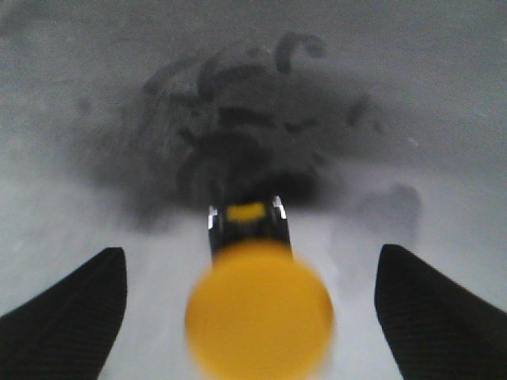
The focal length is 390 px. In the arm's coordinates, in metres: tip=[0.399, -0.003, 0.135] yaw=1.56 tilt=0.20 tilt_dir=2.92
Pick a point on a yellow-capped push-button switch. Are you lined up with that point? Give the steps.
Yellow-capped push-button switch: pixel (260, 308)
Where the gripper would land: (252, 274)
Gap right in the image ~ 0.001 m
Gap up in the image ~ -0.001 m
Image right, in the arm's axes = (cos(yaw), sin(yaw)) = (cos(1.56), sin(1.56)) = (0.011, 1.000)
Image up, in the arm's axes = (-sin(yaw), cos(yaw)) = (-1.000, 0.011)
Move = gap right * image right + gap up * image up = 0.001 * (0.011, 1.000) + (-0.001) * (-1.000, 0.011) = (0.001, 0.001) m
Target = tip + move = (0.399, -0.003) + (0.001, 0.001) = (0.400, -0.002) m
Distance to move = sqrt(0.001**2 + 0.001**2) = 0.001 m
Lined up (within 0.02 m)? 0.001 < 0.02, so yes
